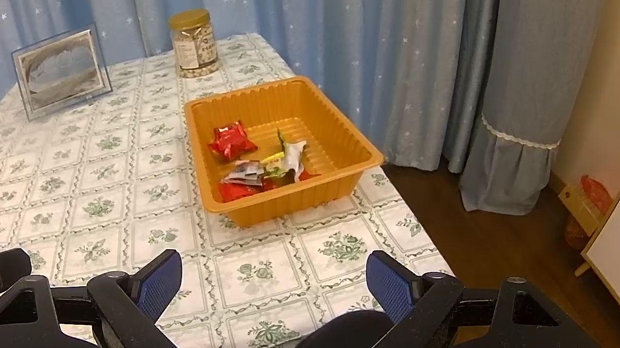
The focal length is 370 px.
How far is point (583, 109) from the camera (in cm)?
112.5
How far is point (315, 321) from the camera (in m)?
0.346
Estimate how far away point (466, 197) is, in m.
1.473
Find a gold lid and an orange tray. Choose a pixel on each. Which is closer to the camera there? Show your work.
Gold lid: pixel (194, 18), depth ≈ 76.5 cm
Orange tray: pixel (293, 105), depth ≈ 63.5 cm
Depths: 63.5 < 76.5
Answer: orange tray
